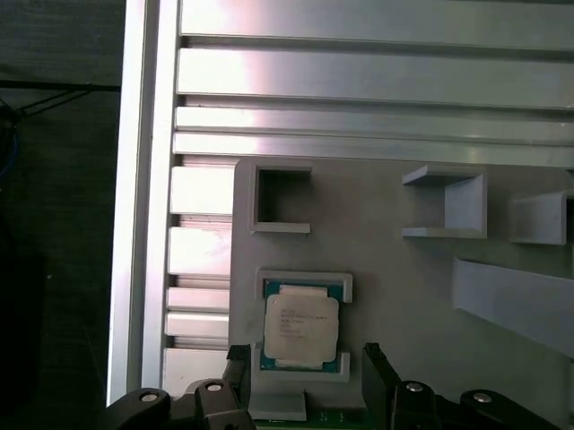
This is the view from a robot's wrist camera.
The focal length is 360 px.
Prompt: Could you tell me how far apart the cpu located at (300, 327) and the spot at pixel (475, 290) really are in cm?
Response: 10.3 centimetres

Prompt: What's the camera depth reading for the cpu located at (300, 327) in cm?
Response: 21.0 centimetres

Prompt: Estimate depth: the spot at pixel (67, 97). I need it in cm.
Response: 100.9 centimetres

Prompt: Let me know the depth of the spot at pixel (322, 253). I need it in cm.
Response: 22.6 centimetres

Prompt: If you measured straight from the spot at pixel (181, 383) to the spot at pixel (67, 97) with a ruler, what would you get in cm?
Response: 106.0 centimetres

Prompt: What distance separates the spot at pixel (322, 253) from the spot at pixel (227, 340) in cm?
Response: 8.5 centimetres

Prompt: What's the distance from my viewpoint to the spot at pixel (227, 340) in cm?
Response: 23.4 centimetres

